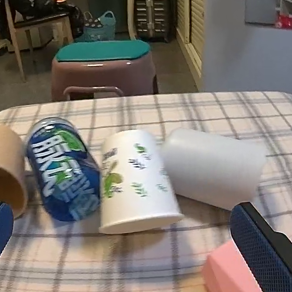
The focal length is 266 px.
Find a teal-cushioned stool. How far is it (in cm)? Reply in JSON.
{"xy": [102, 70], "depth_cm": 75.4}
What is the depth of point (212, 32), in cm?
113.7
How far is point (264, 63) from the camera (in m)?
1.192
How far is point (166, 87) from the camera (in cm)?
160.5
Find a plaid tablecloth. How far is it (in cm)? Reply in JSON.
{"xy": [138, 272], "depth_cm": 20.9}
